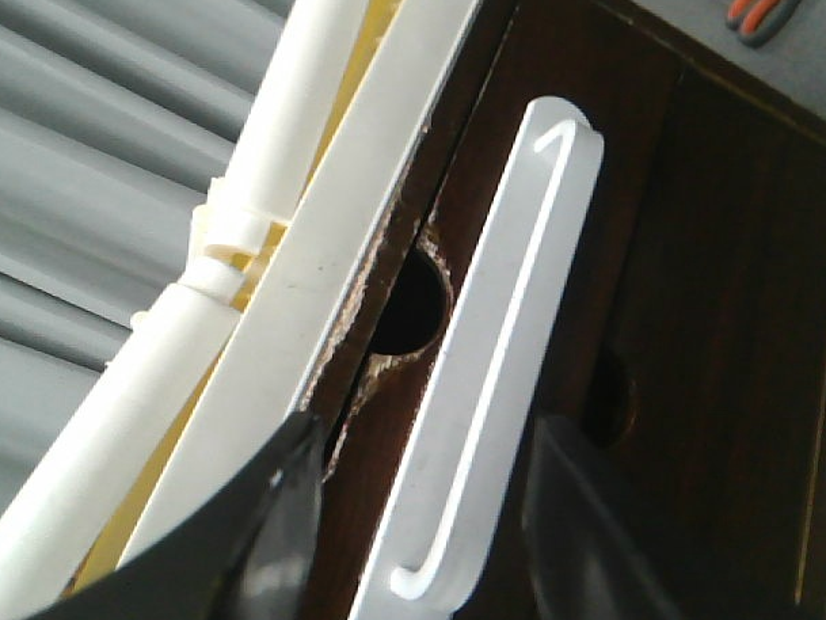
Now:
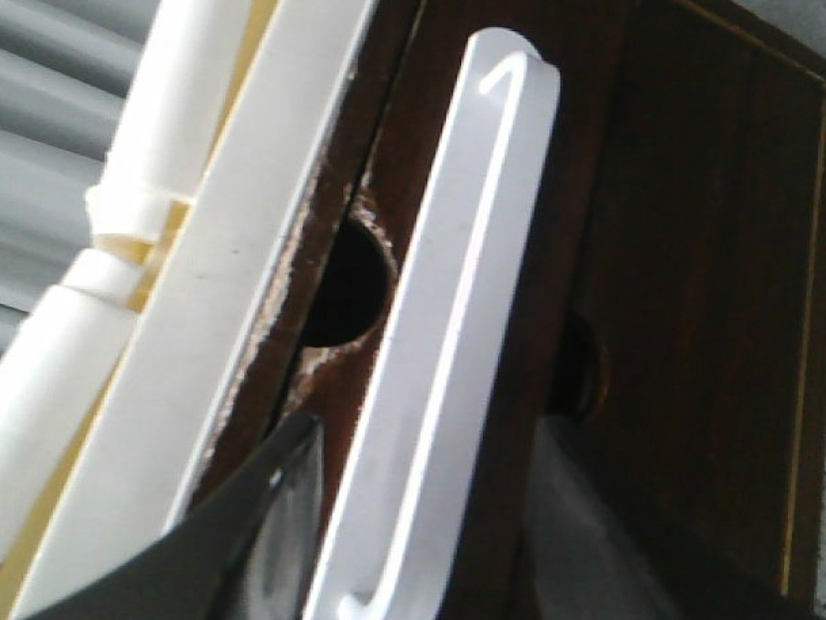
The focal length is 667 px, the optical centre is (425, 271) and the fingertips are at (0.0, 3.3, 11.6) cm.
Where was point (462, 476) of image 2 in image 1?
[502, 472]
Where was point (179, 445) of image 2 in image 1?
[266, 423]
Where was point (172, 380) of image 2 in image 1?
[264, 369]
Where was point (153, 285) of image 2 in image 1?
[253, 290]
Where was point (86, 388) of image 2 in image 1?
[195, 369]
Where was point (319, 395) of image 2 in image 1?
[382, 395]
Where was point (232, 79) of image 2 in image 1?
[328, 124]
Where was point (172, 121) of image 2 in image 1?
[277, 155]
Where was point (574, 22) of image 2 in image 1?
[621, 95]
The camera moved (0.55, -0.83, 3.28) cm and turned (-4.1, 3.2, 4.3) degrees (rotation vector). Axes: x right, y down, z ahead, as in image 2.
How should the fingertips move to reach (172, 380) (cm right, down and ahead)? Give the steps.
In image 1: (264, 369)
Lens distortion: small
Corrected for the turn = (264, 369) rotated by (4.1, -3.2, -4.3) degrees = (232, 335)
Shift in x = 232 - 172 = 60 px
Pixels from centre = 232 - 425 = -193 px
Depth = (focal length × move right - pixels from centre × move ahead) / shift = (667 × 0.55 - (-193) × 3.28) / 60 = (366.85 - (-633.04)) / 60 = 999.89 / 60 = 16.7 cm
Right of the camera = (x - centre x) × depth / focal length = (172 - 425) × 16.7 / 667 = -6.3 cm
Down from the camera = (y - centre y) × depth / focal length = (380 - 271) × 16.7 / 667 = 2.7 cm
Offset = (right, down, depth) - fingertips = (-6.3, 2.7, 16.7) - (0.0, 3.3, 11.6) = (-6.3, -0.6, 5.1) cm
If I closed now, would that point be between the fingertips? no
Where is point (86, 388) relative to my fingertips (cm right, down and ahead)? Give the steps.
In image 1: (195, 369)
Lens distortion: small
Corrected for the turn = (195, 369) rotated by (4.1, -3.2, -4.3) degrees = (161, 341)
Shift in x = 161 - 86 = 75 px
Pixels from centre = 161 - 425 = -264 px
Depth = (focal length × move right - pixels from centre × move ahead) / shift = (667 × 0.55 - (-264) × 3.28) / 75 = (366.85 - (-865.92)) / 75 = 1232.77 / 75 = 16.4 cm
Right of the camera = (x - centre x) × depth / focal length = (86 - 425) × 16.4 / 667 = -8.3 cm
Down from the camera = (y - centre y) × depth / focal length = (388 - 271) × 16.4 / 667 = 2.9 cm
Offset = (right, down, depth) - fingertips = (-8.3, 2.9, 16.4) - (0.0, 3.3, 11.6) = (-8.3, -0.4, 4.8) cm
If I closed now, would that point be between the fingertips? no
